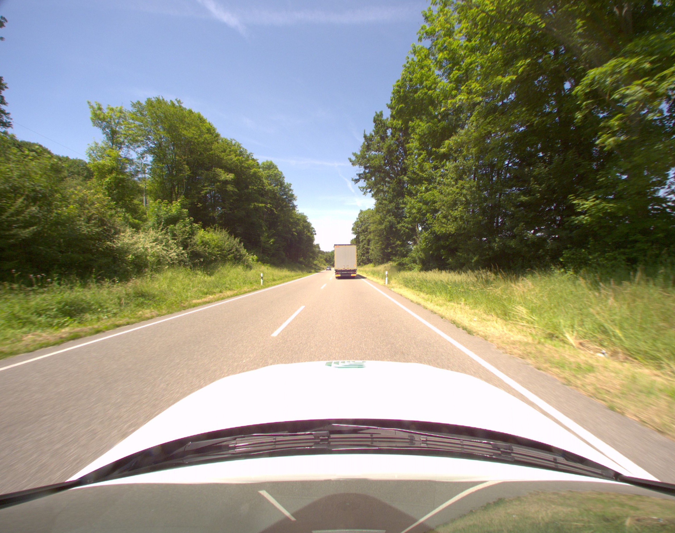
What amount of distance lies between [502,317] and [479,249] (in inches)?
257

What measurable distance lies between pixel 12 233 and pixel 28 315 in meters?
4.52

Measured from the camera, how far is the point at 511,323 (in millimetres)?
6958

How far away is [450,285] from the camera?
1129 centimetres

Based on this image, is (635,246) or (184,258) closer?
(635,246)

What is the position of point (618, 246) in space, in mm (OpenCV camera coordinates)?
(9581, -642, 8766)

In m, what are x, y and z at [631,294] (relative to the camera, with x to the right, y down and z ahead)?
(7.26, 0.73, 6.34)

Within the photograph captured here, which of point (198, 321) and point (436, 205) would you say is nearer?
point (198, 321)

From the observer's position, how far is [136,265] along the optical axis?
16.2 meters

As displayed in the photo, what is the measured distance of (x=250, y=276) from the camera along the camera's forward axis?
1021 inches

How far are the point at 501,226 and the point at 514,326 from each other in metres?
8.26

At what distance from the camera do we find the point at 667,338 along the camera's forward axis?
4.47 m

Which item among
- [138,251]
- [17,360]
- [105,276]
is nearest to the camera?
[17,360]

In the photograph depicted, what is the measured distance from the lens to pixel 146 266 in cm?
1615

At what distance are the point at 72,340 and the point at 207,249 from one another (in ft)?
69.1

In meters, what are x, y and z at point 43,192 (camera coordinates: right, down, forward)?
(-11.68, -2.80, 9.88)

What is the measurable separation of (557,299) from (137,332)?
11.4 metres

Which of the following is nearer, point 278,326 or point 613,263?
point 278,326

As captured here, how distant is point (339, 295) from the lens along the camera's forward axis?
13068 millimetres

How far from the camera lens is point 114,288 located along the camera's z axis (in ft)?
32.7

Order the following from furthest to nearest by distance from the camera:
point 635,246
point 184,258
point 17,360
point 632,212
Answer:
point 184,258, point 632,212, point 635,246, point 17,360

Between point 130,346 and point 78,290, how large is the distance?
6.12 metres

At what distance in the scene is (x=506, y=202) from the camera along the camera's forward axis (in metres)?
11.3
